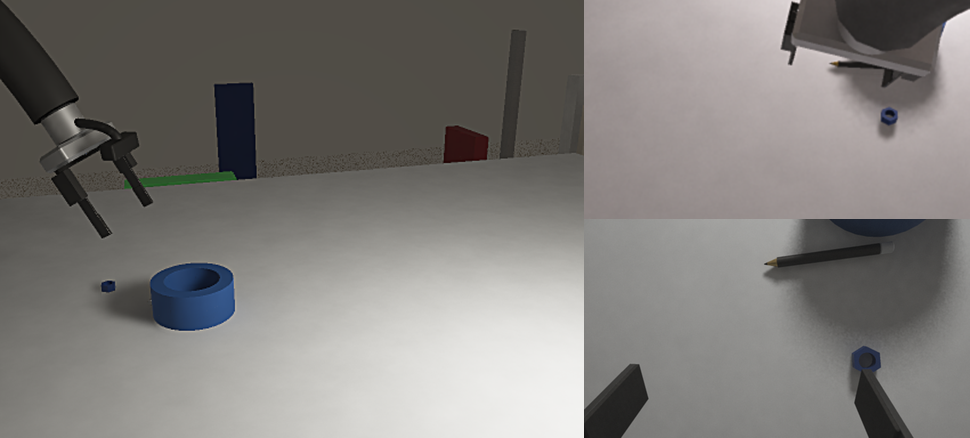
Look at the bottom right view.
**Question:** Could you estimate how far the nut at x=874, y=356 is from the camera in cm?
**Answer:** 17.8

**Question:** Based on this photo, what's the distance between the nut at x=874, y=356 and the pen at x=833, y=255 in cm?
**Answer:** 8.7

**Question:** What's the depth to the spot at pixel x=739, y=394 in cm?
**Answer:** 20.2

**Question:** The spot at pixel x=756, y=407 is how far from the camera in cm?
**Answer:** 19.9

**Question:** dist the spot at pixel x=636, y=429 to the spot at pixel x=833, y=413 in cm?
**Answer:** 17.9

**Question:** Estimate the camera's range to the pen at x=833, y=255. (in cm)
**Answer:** 18.7

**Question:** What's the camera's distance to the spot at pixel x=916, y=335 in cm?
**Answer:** 18.3

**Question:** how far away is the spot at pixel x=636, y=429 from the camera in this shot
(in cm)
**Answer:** 21.4

